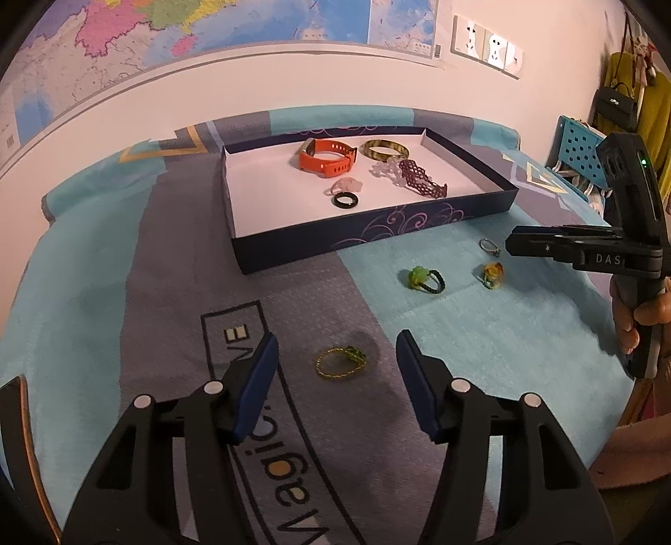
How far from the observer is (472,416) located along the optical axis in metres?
0.06

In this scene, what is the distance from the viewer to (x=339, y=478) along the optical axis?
0.296 feet

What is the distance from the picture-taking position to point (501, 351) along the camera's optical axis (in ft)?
0.45

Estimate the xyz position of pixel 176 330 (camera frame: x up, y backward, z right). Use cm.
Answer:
(-3.7, -13.4, -9.9)

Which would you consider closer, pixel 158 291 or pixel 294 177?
pixel 158 291

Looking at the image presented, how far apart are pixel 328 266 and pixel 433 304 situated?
7.6 cm

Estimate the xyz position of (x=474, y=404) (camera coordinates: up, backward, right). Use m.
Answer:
(-0.041, -0.063, 0.042)

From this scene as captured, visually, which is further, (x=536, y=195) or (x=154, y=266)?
(x=536, y=195)

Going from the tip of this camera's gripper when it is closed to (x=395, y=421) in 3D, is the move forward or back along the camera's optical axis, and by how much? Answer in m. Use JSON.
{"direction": "back", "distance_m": 0.020}

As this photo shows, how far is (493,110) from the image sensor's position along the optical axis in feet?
1.45

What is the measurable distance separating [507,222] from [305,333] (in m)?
0.24

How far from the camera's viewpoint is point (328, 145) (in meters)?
0.29

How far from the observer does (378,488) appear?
8.7 cm

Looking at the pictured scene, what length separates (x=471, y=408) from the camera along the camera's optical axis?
6.1 centimetres

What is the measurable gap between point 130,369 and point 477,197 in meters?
0.30

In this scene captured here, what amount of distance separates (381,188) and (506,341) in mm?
184

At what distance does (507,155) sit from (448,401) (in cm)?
53.5

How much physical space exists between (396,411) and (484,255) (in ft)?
0.50

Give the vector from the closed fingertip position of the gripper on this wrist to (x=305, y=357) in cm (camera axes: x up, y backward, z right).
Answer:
(-1.2, -0.3, -1.7)

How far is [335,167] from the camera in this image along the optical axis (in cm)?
24.9

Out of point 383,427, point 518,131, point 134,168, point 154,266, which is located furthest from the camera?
point 518,131

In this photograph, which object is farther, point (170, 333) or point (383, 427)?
point (170, 333)

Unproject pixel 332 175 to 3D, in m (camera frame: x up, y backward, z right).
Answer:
(0.099, -0.255, -0.004)

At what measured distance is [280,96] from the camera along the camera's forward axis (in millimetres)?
316

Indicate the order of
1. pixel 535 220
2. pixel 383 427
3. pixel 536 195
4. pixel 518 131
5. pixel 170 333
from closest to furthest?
pixel 383 427 → pixel 170 333 → pixel 535 220 → pixel 536 195 → pixel 518 131

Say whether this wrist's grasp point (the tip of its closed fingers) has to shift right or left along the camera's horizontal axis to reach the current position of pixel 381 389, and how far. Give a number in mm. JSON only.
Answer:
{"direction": "right", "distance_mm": 23}

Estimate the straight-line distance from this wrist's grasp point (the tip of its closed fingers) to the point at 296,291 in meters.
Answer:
0.05
